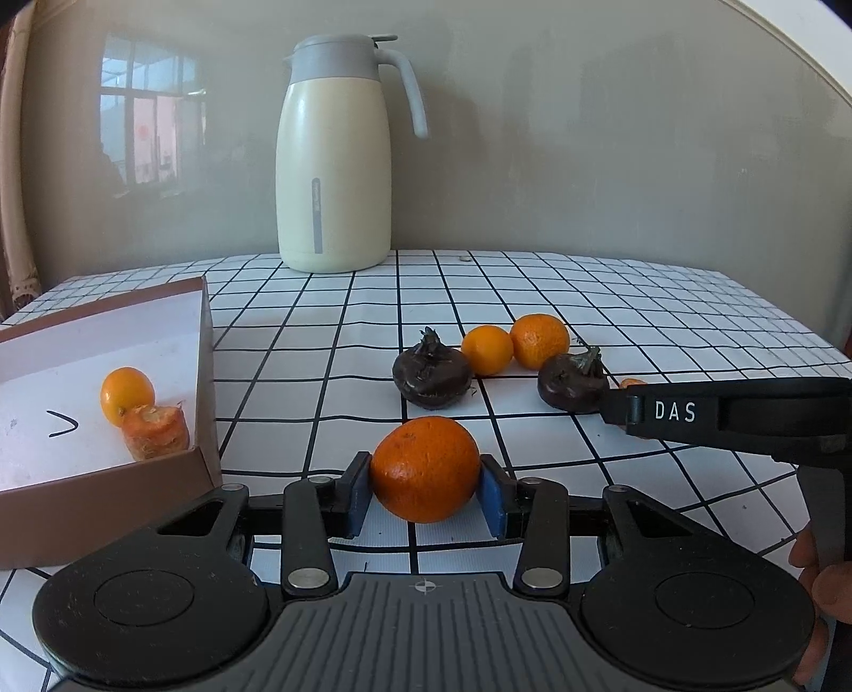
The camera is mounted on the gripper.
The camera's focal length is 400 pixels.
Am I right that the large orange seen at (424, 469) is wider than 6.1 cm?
no
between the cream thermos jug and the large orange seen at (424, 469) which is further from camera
the cream thermos jug
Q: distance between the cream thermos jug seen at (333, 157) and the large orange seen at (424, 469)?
34.7 cm
